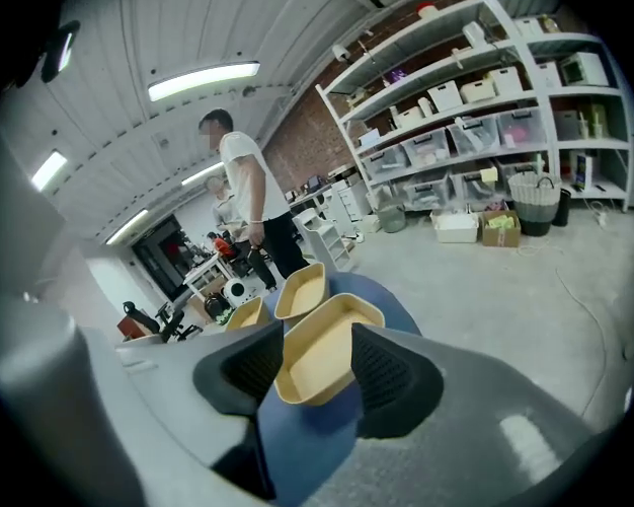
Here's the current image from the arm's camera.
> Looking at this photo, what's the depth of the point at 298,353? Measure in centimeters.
23.1cm
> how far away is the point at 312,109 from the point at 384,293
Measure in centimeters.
311.3cm
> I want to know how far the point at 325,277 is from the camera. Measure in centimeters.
34.0cm
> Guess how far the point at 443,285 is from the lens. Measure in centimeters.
82.2cm
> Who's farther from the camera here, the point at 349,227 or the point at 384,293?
the point at 349,227
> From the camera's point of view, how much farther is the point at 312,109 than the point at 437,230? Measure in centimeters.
95.9cm
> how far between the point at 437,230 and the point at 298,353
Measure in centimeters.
138.8cm
